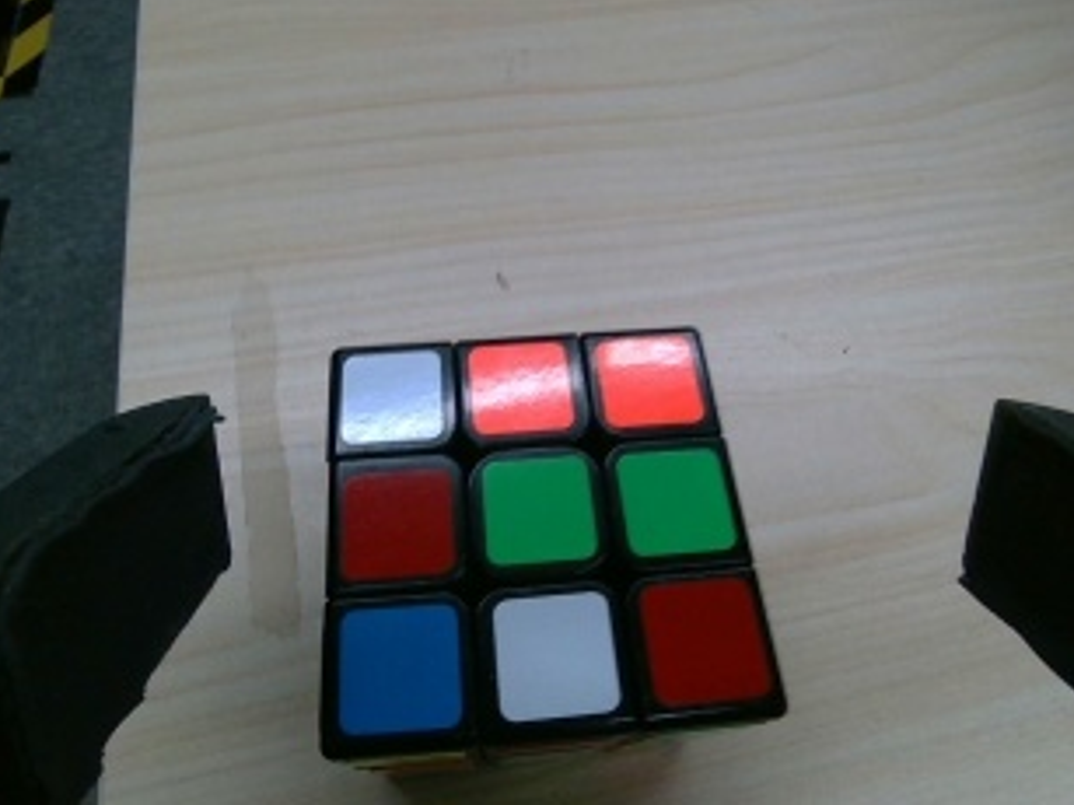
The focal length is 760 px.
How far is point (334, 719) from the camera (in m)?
0.089
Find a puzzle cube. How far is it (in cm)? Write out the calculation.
Pixel: (547, 624)
Edge pixels: (331, 561), (746, 536)
Span in pixels = √((746 − 331)² + (561 − 536)²) = 416 px
Physical span ≈ 5.4 cm
Distance = focal length × physical span ÷ span in pixels = 760 × 5.4 ÷ 416 = 9.9 cm
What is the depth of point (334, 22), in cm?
23.6
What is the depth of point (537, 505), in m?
0.101
